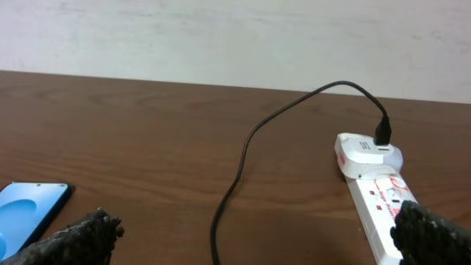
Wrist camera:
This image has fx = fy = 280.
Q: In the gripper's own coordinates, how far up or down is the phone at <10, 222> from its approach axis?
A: Down 12.9 cm.
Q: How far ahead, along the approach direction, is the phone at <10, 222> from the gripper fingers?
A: About 14.3 cm.
